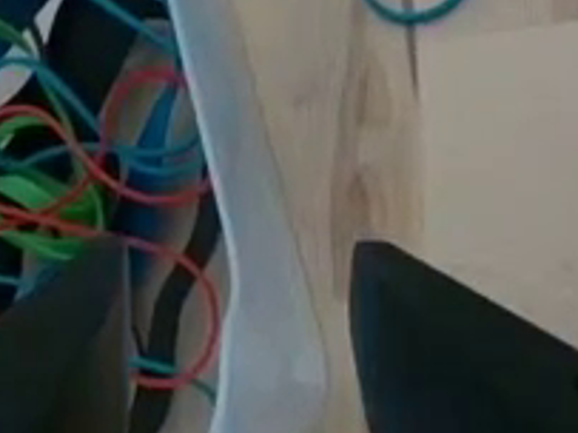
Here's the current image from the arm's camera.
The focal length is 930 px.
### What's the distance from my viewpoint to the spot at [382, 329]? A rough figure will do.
10 cm

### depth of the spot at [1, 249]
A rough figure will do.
24 cm

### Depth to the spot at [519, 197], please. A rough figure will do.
22 cm

